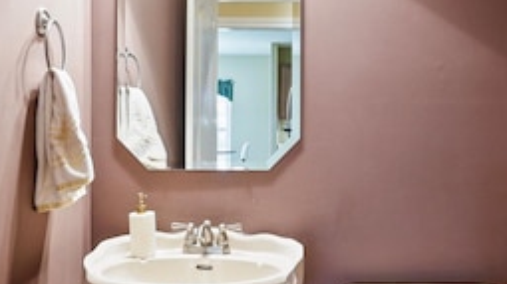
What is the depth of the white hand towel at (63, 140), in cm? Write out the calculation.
Edges: (63, 69), (59, 209)
Real span ≈ 35.3 cm
Span in the image = √((63 − 59)² + (209 − 69)²) = 140 px
Focal length ≈ 590 px
Depth = focal length × real span ÷ span in the image = 590 × 35.3 ÷ 140 = 148.8 cm
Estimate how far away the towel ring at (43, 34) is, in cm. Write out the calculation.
Edges: (41, 7), (62, 70)
Real span ≈ 17.3 cm
Span in the image = √((62 − 41)² + (70 − 7)²) = 66 px
Depth = focal length × real span ÷ span in the image = 590 × 17.3 ÷ 66 = 154.7 cm
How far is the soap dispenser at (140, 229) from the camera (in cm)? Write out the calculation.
Edges: (142, 192), (142, 259)
Real span ≈ 19.5 cm
Span in the image = 259 − 192 = 67 px
Depth = focal length × real span ÷ span in the image = 590 × 19.5 ÷ 67 = 171.7 cm
